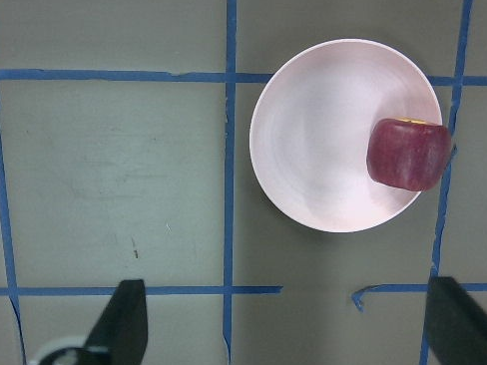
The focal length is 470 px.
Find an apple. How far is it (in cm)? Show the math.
Pixel: (408, 149)
Endpoints: (368, 144), (447, 162)
Apparent size = sqrt((447 - 368)**2 + (162 - 144)**2) = 81 px
Physical size ~ 7.4 cm
Depth = focal length * physical size / apparent size = 470 * 7.4 / 81 = 42.9 cm
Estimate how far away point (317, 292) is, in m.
0.538
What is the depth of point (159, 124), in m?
0.481
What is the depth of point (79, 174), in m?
0.489
